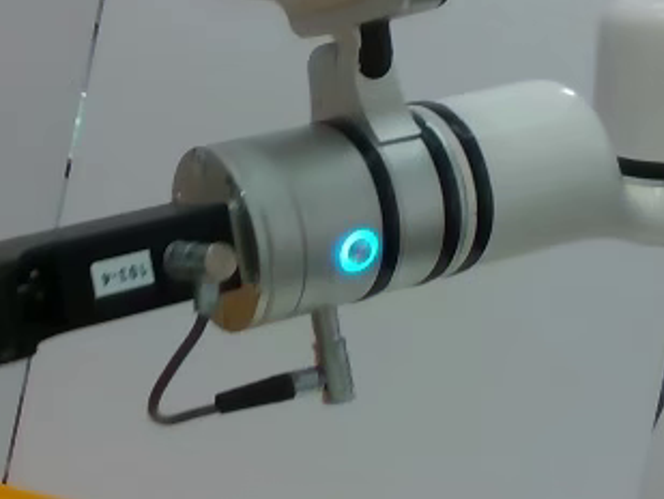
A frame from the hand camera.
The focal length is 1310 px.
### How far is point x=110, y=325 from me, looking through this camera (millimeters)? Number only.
861

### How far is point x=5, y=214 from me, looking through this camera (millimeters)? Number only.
796

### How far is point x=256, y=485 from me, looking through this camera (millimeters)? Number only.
849

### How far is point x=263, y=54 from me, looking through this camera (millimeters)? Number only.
857

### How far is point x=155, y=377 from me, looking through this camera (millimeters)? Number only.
860

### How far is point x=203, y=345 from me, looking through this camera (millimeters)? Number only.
856

